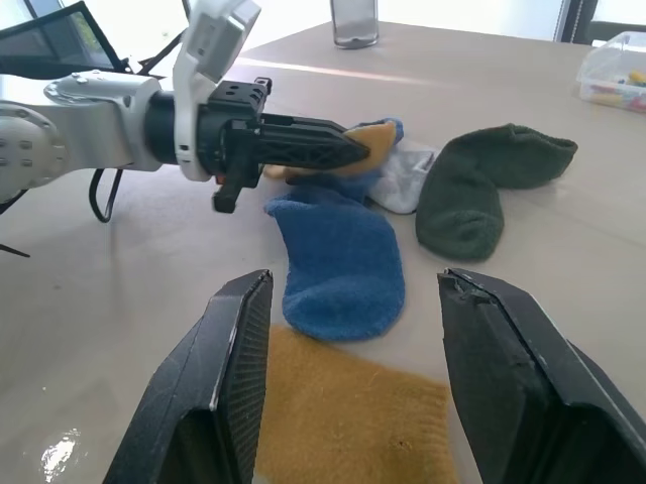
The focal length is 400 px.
Question: For this image, determine the depth of the pale grey sock at (409, 171).
[a] 35 cm [b] 21 cm [c] 97 cm [d] 58 cm
Answer: a

Question: Relative to the camera, is point (370, 359) nearer than point (88, 255)?
[a] No [b] Yes
Answer: b

Question: How much larger is the depth of point (228, 251) than that of point (202, 138)?
[a] 2 cm [b] 6 cm [c] 4 cm [d] 9 cm
Answer: b

Question: Say the depth of point (625, 19).
[a] 68 cm [b] 209 cm [c] 119 cm [d] 39 cm
Answer: a

Question: please estimate depth for point (251, 182)
[a] 58 cm [b] 28 cm
Answer: b

Question: Is point (113, 279) more distant from the camera than 42 cm?
[a] No [b] Yes
Answer: a

Question: Distance, the pale grey sock at (409, 171) to point (625, 19)?
[a] 291 cm [b] 137 cm [c] 31 cm [d] 65 cm
Answer: d

